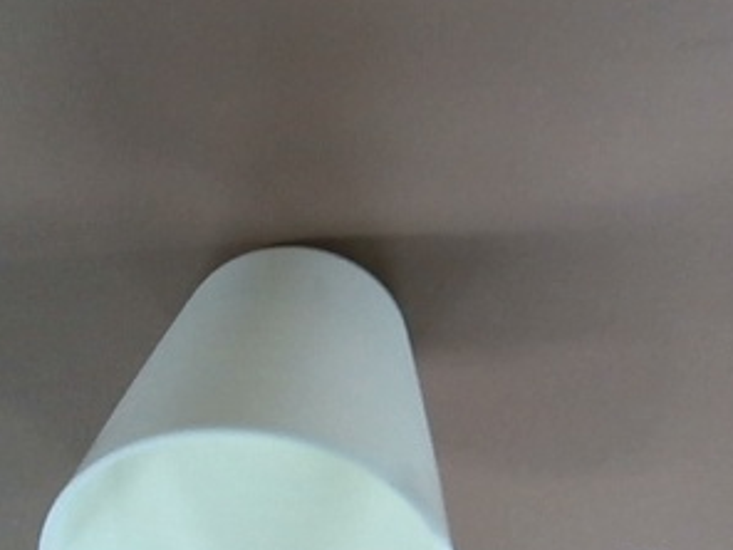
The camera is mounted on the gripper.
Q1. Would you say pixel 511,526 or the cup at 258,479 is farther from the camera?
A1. pixel 511,526

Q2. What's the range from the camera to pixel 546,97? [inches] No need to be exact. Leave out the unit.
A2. 8

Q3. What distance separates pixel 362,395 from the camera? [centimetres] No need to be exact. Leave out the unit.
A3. 18

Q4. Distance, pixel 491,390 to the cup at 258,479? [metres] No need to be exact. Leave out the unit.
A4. 0.07

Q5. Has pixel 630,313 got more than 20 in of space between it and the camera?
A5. no

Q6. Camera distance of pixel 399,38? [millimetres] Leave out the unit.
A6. 204

